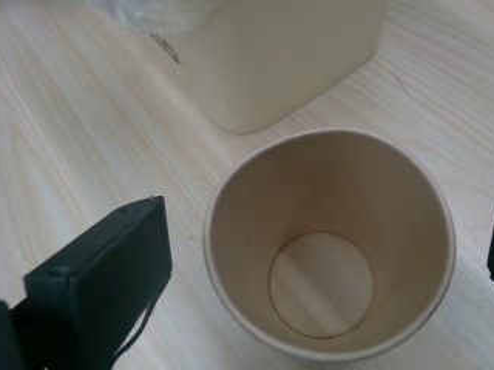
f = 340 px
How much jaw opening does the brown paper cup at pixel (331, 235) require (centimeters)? Approx. 7.1 centimeters
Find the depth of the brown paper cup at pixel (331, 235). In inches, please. Approx. 7.1 inches
